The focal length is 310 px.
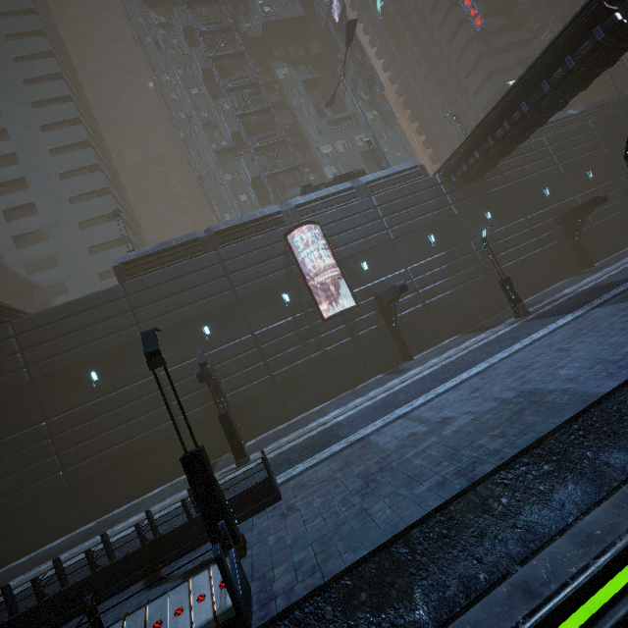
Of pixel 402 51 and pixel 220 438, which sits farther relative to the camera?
pixel 402 51

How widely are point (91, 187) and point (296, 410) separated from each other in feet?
109

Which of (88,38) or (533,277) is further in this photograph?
(88,38)

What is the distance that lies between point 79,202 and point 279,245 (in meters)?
26.9

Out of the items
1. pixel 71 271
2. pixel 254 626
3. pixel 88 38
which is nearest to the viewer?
pixel 254 626

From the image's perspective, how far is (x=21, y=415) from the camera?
17094 mm

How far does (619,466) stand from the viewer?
573 cm

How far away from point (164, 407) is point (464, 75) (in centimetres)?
6052

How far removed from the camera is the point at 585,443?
6172 millimetres

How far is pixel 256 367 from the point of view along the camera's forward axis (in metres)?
19.6

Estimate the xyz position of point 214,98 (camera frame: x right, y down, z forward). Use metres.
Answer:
(-12.82, -27.72, 40.41)

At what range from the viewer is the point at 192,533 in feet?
27.2

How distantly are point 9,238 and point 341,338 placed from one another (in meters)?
35.1

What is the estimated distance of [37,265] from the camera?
31.6 metres

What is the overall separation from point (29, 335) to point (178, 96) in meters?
37.7

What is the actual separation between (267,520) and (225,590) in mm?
2880

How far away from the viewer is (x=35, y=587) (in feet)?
24.6

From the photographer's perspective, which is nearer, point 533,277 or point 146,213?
point 533,277

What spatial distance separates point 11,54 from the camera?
114 feet

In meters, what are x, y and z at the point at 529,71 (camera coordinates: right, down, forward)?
(11.53, -13.00, 16.81)

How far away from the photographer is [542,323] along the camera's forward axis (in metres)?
15.0

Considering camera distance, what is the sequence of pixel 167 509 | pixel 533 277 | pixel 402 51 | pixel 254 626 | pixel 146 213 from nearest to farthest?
pixel 254 626
pixel 167 509
pixel 533 277
pixel 402 51
pixel 146 213

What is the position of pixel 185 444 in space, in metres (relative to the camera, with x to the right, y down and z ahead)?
(-7.54, 7.66, 18.50)
